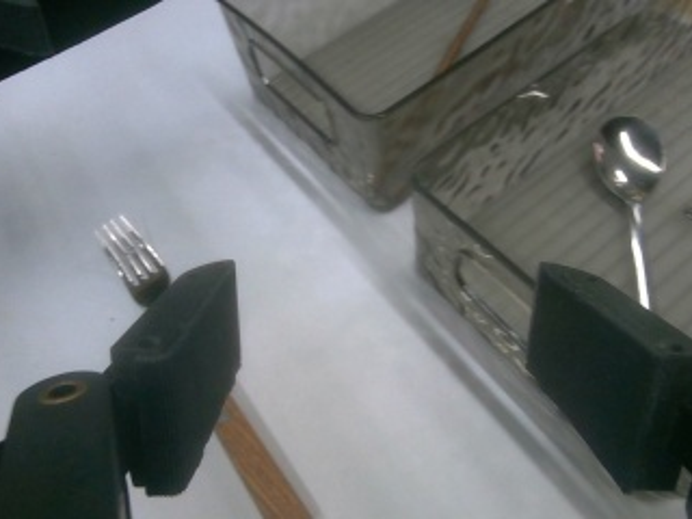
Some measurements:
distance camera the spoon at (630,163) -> 24.5 cm.
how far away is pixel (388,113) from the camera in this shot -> 20.8 cm.
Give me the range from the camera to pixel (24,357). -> 25.8 cm.
